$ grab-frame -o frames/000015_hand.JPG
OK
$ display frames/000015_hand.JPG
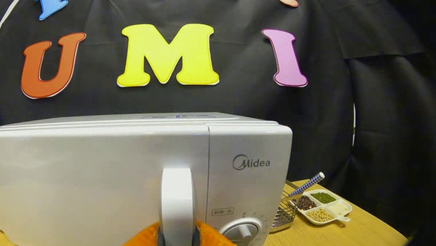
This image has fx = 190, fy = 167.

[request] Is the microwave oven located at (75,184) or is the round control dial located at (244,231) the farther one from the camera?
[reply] The round control dial
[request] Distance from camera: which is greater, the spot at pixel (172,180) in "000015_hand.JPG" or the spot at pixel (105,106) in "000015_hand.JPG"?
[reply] The spot at pixel (105,106) in "000015_hand.JPG"
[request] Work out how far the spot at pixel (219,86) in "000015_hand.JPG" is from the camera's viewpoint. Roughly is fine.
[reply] 615mm
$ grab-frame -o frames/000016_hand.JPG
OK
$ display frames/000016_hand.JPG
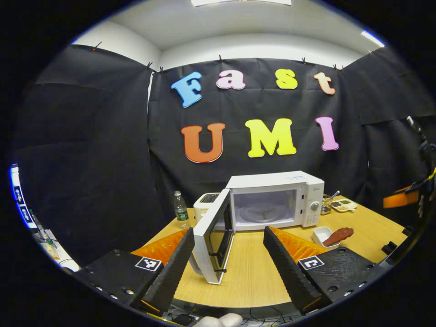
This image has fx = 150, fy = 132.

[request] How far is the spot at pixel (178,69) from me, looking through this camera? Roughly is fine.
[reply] 958mm
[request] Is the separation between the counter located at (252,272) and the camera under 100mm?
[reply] No
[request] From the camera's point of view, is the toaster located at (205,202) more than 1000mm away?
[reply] No
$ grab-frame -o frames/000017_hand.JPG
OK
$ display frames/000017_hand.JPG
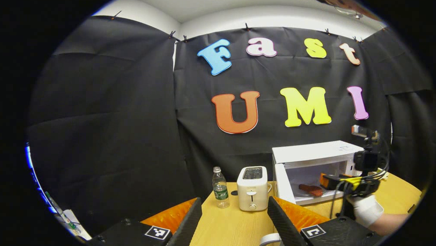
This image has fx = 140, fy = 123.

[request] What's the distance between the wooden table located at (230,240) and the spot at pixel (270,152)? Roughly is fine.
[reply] 626mm
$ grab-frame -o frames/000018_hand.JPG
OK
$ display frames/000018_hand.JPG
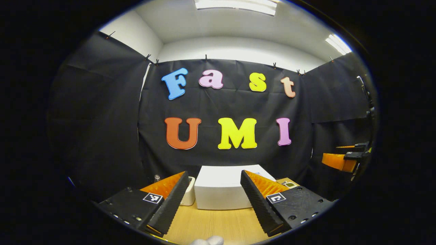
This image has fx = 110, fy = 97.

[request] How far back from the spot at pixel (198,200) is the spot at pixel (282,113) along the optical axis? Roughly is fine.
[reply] 531mm
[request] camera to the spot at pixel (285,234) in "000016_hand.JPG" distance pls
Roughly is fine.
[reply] 111mm
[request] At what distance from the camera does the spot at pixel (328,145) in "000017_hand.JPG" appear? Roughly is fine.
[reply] 475mm
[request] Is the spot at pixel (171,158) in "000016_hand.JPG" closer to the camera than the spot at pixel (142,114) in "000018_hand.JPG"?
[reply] No
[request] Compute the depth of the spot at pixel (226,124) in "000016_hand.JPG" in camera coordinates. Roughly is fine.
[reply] 957mm
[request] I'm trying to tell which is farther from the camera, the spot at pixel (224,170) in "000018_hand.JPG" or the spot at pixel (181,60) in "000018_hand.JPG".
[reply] The spot at pixel (181,60) in "000018_hand.JPG"
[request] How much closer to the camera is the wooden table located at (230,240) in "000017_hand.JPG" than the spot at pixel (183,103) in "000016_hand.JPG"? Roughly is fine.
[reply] 694mm
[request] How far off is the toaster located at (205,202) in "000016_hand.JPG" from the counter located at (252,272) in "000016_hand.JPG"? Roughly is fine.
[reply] 380mm
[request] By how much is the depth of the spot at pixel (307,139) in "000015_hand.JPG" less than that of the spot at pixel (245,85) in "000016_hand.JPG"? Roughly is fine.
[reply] 250mm
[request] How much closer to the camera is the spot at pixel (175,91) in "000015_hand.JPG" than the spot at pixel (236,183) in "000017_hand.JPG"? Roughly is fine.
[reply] 164mm
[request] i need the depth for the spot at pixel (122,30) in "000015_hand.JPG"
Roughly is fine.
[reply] 519mm
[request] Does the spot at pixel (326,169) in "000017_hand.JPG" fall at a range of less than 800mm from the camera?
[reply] Yes
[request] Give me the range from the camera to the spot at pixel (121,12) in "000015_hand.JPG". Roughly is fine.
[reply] 515mm
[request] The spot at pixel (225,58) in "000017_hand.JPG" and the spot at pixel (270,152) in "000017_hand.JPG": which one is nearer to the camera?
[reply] The spot at pixel (270,152) in "000017_hand.JPG"
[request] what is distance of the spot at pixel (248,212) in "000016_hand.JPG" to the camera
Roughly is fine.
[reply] 678mm
